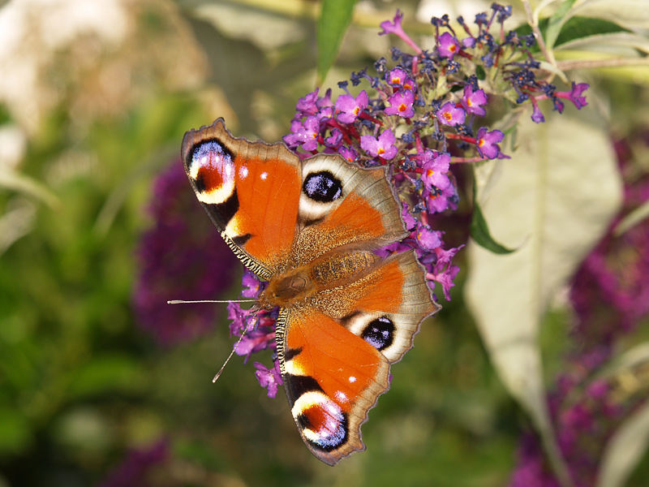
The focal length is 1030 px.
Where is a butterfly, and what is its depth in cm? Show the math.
Position in the image: (315, 272)
Edge pixels: (221, 118), (364, 447)
Size in the image = √((364 - 221)² + (447 - 118)²) = 359 px
Physical size ≈ 6.2 cm
Distance from the camera = focal length · physical size / size in the image = 1030 · 6.2 / 359 = 17.8 cm
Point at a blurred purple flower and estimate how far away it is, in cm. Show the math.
Position in the image: (178, 263)
Edge pixels: (178, 161), (178, 341)
Size in the image = 341 - 161 = 180 px
Physical size ≈ 5.4 cm
Distance from the camera = focal length · physical size / size in the image = 1030 · 5.4 / 180 = 30.9 cm
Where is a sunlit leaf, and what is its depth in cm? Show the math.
Position in the image: (546, 237)
Edge pixels: (509, 390), (565, 115)
Size in the image = √((565 - 509)² + (390 - 115)²) = 281 px
Physical size ≈ 6.0 cm
Distance from the camera = focal length · physical size / size in the image = 1030 · 6.0 / 281 = 22.0 cm
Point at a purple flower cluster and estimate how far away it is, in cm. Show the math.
Position in the image: (421, 127)
Edge pixels: (239, 351), (509, 7)
Size in the image = √((509 - 239)² + (351 - 7)²) = 437 px
Physical size ≈ 7.1 cm
Distance from the camera = focal length · physical size / size in the image = 1030 · 7.1 / 437 = 16.7 cm
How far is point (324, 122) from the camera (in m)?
0.172
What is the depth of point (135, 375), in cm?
41.7
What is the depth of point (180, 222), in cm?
30.6
